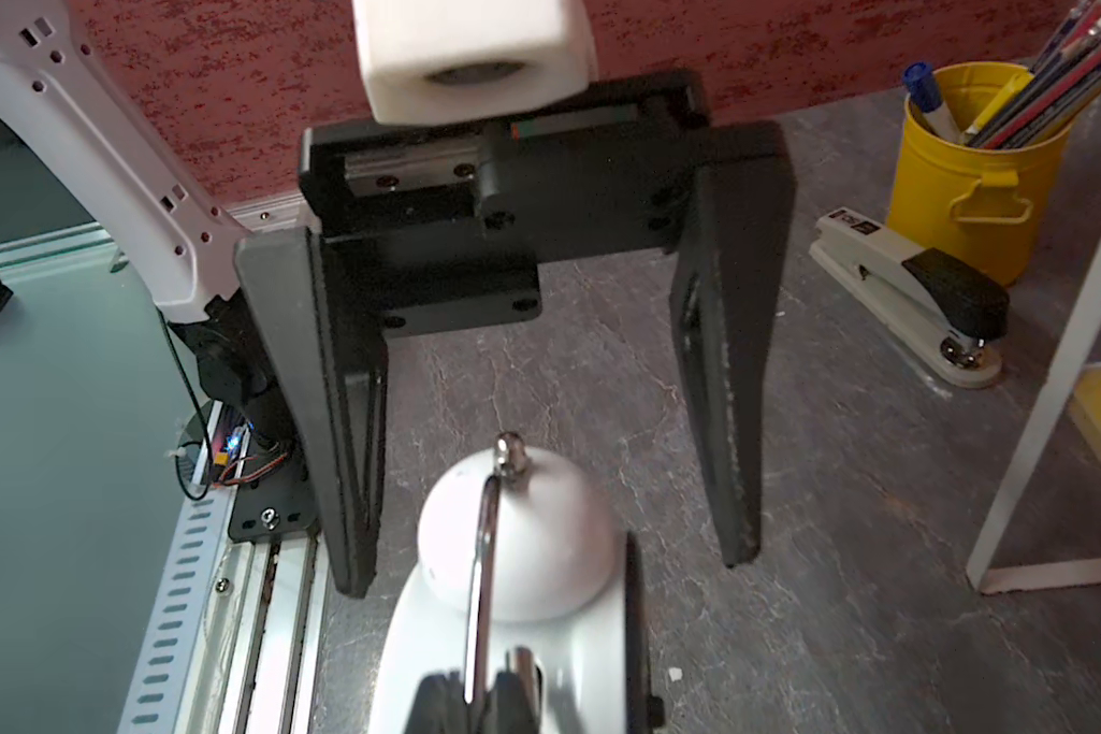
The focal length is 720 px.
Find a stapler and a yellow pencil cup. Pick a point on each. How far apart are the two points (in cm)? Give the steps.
Stapler: pixel (928, 296), depth ~ 46.2 cm
Yellow pencil cup: pixel (965, 197), depth ~ 45.6 cm
Gap in the image plane ~ 6.1 cm
Depth gap = 46.2 - 45.6 = 0.6 cm
Total distance = sqrt(gap in the image plane**2 + depth gap**2) = sqrt(6.1**2 + 0.6**2) = 6.1 cm
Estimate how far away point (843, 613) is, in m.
0.396
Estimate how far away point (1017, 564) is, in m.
0.388
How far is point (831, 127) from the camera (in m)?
0.665
